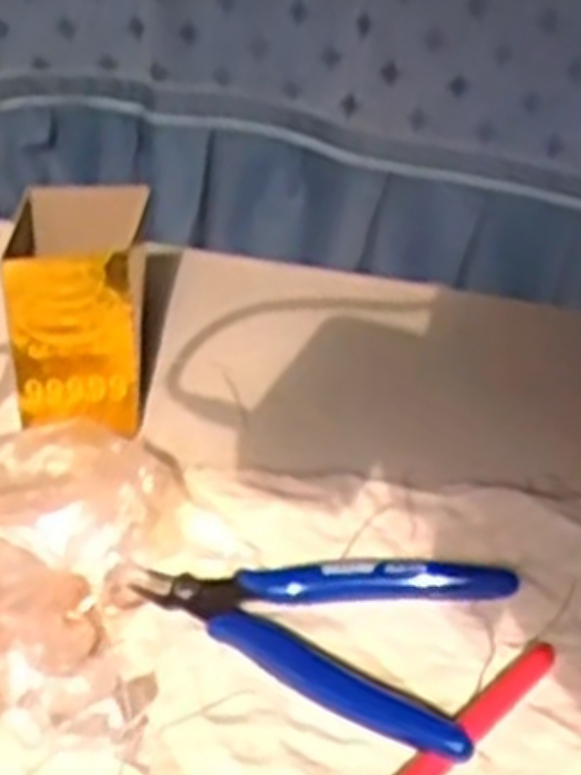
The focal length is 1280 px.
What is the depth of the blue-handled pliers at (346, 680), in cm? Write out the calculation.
Edge pixels: (131, 586), (519, 583)
Real size parallel to the image plane ~ 12.4 cm
Apparent size = sqrt((519 - 131)**2 + (586 - 583)**2) = 388 px
Distance = focal length * real size / apparent size = 1280 * 12.4 / 388 = 40.9 cm
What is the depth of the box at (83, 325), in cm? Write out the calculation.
Edge pixels: (77, 186), (68, 420)
Real size parallel to the image plane ~ 8.6 cm
Apparent size = sqrt((77 - 68)**2 + (420 - 186)**2) = 234 px
Distance = focal length * real size / apparent size = 1280 * 8.6 / 234 = 47.0 cm
